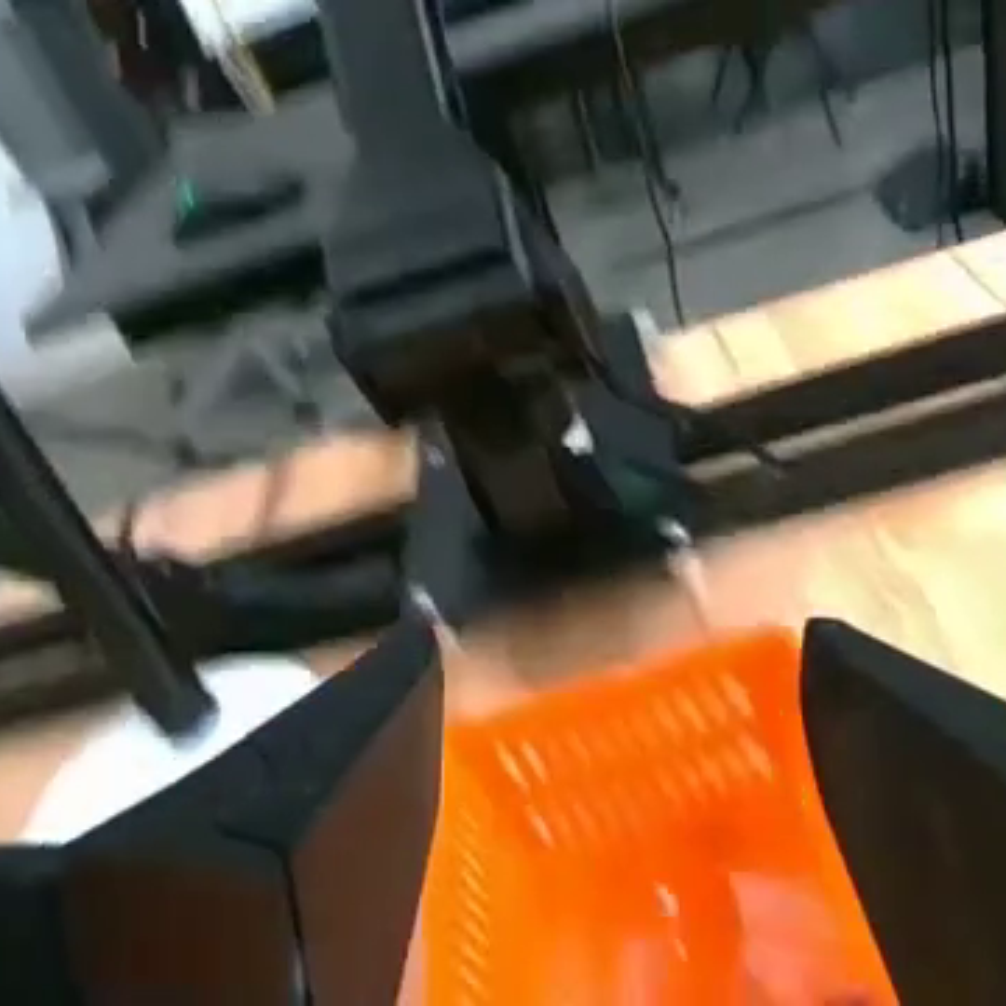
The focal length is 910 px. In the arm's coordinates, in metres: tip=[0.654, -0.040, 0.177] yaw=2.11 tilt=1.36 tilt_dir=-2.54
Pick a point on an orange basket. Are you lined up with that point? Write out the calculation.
Orange basket: at (635, 867)
Going straight down, the gripper lands: below the image
Error right in the image ≈ -0.037 m
Error up in the image ≈ 0.088 m
Image right, in the arm's axes = (cos(yaw), sin(yaw)) = (cos(2.11), sin(2.11)) = (-0.513, 0.858)
Image up, in the arm's axes = (-sin(yaw), cos(yaw)) = (-0.858, -0.513)
Move = error right × image right + error up × image up = -0.037 × (-0.513, 0.858) + 0.088 × (-0.858, -0.513) = (-0.057, -0.077) m
Target = tip + move = (0.654, -0.040) + (-0.057, -0.077) = (0.597, -0.117) m
Length of the move = √((-0.057)² + (-0.077)²) = 0.096 m
Lined up (within 0.02 m)? 0.096 ≥ 0.02, so no
